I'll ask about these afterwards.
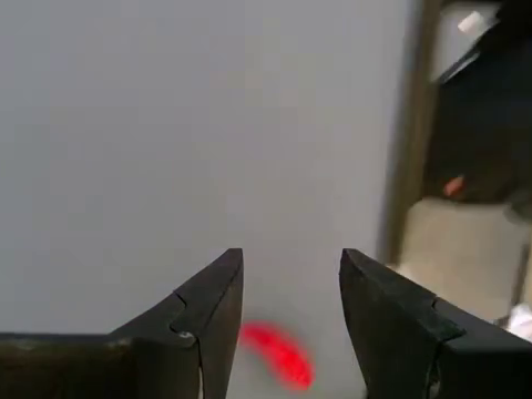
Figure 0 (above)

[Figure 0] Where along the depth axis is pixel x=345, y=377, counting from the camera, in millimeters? 233 mm
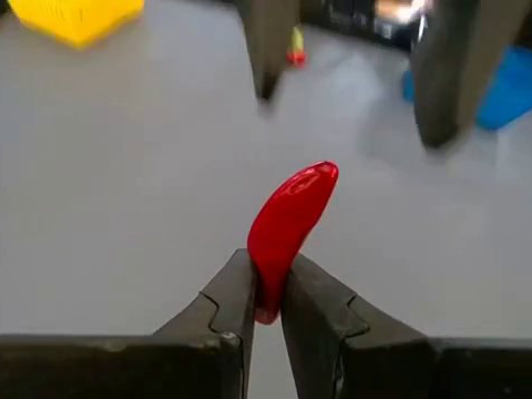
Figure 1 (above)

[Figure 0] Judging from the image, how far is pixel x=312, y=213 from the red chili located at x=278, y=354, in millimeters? 80 mm
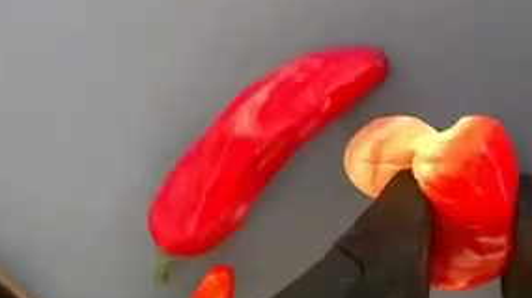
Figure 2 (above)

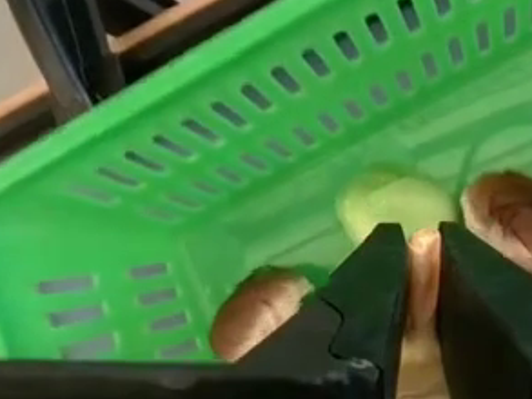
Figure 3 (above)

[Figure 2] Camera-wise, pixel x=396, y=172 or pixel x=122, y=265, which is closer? pixel x=396, y=172
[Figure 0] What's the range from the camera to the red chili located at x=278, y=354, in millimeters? 197 mm
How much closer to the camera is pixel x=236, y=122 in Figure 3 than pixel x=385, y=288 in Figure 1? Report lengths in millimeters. 162 mm
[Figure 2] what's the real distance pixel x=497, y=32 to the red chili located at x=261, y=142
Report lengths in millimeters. 47 mm
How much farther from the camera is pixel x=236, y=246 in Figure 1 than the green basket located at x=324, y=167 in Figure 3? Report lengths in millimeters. 129 mm
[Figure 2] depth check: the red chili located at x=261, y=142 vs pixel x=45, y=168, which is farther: pixel x=45, y=168
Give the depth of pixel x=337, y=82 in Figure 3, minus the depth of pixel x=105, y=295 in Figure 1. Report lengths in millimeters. -111 mm
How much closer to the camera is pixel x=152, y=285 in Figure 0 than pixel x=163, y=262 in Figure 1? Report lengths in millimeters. 95 mm
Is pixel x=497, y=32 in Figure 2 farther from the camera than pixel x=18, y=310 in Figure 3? no
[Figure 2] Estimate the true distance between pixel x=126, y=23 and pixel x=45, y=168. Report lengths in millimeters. 45 mm
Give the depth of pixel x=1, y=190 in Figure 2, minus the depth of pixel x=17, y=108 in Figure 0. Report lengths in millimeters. 30 mm
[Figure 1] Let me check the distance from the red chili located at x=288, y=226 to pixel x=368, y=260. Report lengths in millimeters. 234 mm
